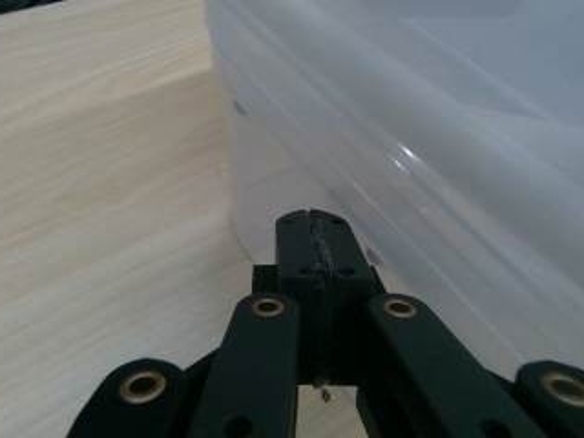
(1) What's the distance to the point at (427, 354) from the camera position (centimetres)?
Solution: 6.3
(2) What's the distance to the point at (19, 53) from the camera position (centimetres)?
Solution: 24.8
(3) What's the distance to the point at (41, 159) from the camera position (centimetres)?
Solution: 20.1
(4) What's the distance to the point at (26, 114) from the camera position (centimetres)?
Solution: 21.8
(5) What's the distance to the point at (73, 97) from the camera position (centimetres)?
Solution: 23.0
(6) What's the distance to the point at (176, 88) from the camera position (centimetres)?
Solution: 24.4
